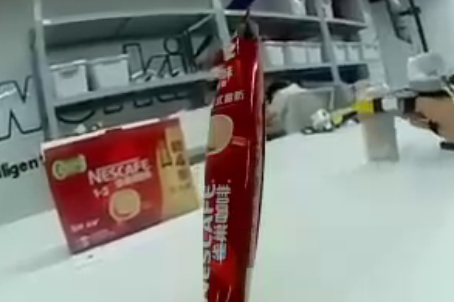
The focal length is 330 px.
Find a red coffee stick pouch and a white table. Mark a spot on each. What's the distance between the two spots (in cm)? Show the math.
Red coffee stick pouch: pixel (231, 208), depth ≈ 9.3 cm
White table: pixel (417, 277), depth ≈ 22.0 cm
Difference in the image plane ≈ 17.2 cm
Depth difference = 22.0 − 9.3 = 12.7 cm
Total distance = √(difference in the image plane² + depth difference²) = √(17.2² + 12.7²) = 21.4 cm
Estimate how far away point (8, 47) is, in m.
2.087
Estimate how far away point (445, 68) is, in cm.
48.7
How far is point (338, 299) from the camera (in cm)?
22.8
